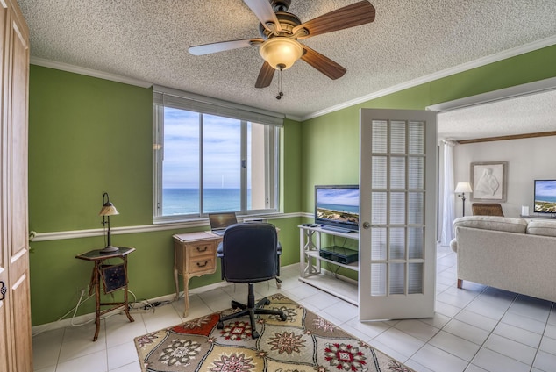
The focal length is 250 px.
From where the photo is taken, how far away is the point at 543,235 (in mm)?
2548

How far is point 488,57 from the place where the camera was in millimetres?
2238

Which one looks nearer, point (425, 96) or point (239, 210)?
point (425, 96)

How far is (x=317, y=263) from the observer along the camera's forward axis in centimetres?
374

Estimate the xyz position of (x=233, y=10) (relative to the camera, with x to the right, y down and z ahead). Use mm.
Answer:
(-291, -1150, 1636)

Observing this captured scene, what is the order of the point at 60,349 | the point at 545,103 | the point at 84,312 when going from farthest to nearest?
1. the point at 545,103
2. the point at 84,312
3. the point at 60,349

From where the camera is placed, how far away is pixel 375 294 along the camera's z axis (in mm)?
2454

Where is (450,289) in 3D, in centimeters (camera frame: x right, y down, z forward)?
(219, 131, 316)

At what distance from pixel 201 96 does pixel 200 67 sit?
76cm

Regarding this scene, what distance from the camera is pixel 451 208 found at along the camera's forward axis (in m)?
5.54

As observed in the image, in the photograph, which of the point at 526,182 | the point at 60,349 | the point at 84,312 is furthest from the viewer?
the point at 526,182

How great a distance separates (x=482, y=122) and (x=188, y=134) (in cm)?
469

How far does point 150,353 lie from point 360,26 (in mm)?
2976

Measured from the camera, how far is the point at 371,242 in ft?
8.04

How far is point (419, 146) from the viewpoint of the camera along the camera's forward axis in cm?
246

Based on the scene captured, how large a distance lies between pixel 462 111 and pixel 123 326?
474 cm

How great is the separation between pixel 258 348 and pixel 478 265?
2737mm

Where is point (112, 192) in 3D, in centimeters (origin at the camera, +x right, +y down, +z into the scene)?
(-175, 7, 263)

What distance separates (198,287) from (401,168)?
273 centimetres

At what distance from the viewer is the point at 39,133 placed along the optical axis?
7.49ft

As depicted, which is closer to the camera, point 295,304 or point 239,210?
point 295,304

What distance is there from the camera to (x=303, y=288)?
10.6 ft

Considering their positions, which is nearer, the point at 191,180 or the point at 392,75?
the point at 392,75
